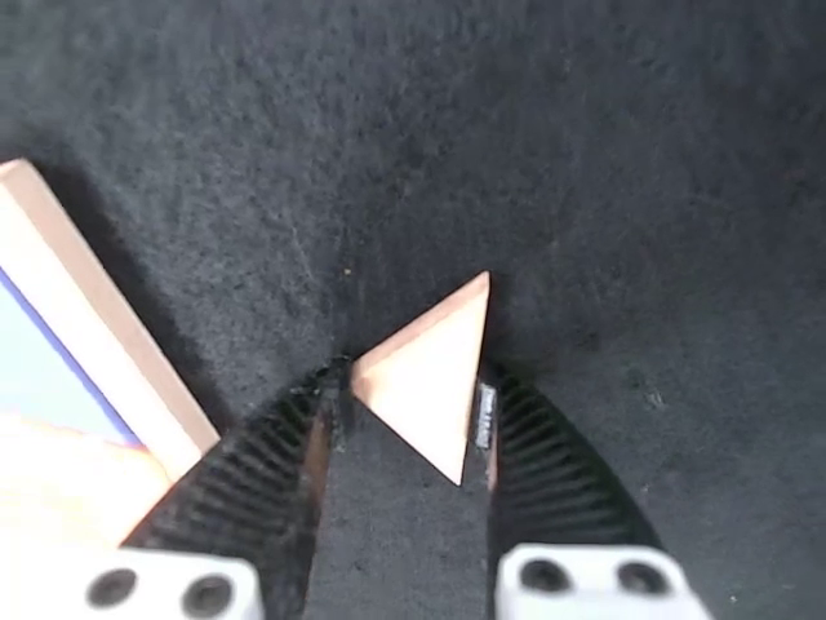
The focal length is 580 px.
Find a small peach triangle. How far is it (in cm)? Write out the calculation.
Pixel: (426, 361)
Edge pixels: (357, 361), (477, 379)
Span in pixels = √((477 − 357)² + (379 − 361)²) = 121 px
True span ≈ 2.4 cm
Depth = focal length × true span / span in pixels = 580 × 2.4 / 121 = 11.5 cm
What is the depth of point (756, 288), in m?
0.109
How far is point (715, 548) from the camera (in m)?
0.153
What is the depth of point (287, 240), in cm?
10.3
